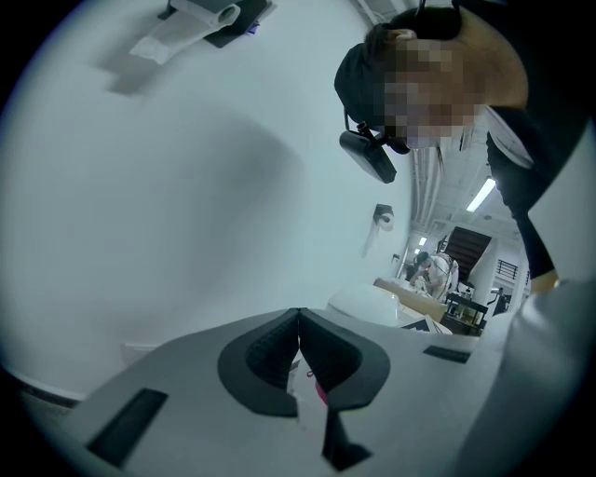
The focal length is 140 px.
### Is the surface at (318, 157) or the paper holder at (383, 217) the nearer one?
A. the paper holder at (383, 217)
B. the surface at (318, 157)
B.

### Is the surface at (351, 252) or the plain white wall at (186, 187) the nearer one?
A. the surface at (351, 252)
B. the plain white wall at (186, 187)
B.

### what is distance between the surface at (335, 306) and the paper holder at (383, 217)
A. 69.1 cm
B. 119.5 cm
A.

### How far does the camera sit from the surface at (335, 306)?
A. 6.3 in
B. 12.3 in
B.

